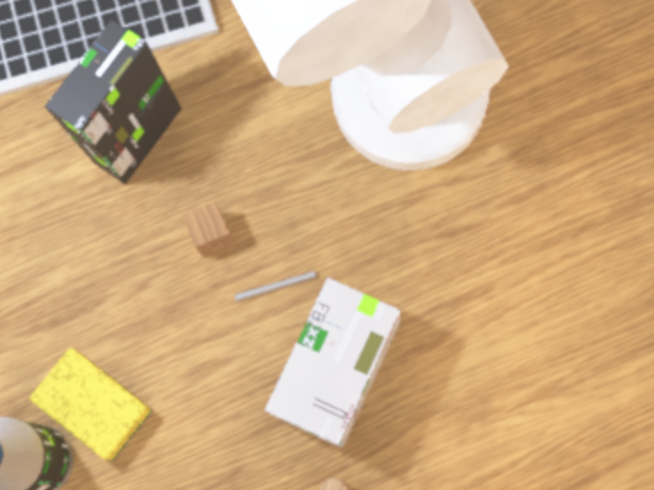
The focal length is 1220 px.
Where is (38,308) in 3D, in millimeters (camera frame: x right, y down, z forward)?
(-261, 57, 1109)

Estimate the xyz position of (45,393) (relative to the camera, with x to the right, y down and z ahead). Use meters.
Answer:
(-0.244, 0.128, 1.061)

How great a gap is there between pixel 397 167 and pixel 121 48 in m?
0.279

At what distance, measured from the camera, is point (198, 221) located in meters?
1.074

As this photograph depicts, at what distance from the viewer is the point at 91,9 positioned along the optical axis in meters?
1.147

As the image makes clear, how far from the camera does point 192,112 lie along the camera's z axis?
1.140 meters

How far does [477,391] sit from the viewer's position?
107.4cm

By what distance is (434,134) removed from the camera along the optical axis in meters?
1.088

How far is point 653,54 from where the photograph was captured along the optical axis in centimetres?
113.0

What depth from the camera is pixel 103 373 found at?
1.064m

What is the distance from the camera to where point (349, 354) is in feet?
3.309
